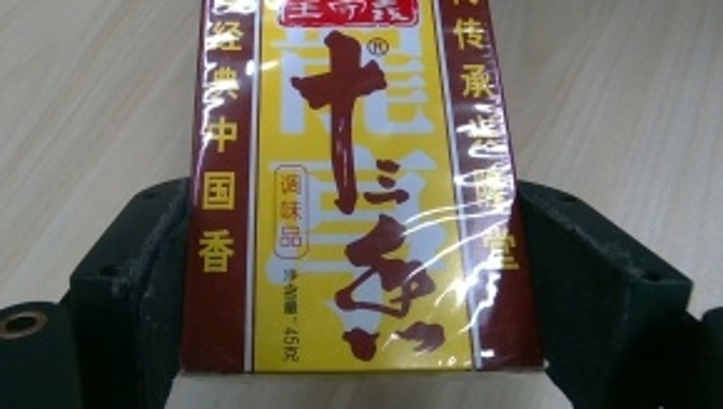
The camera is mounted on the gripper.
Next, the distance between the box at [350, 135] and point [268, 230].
about 2.0 cm
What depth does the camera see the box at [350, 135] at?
about 8.7 cm
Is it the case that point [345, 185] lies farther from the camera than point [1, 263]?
no
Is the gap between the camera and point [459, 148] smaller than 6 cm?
no
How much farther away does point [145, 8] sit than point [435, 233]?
about 12.1 cm
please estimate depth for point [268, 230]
about 8.1 cm
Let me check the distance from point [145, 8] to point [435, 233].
about 17.5 cm
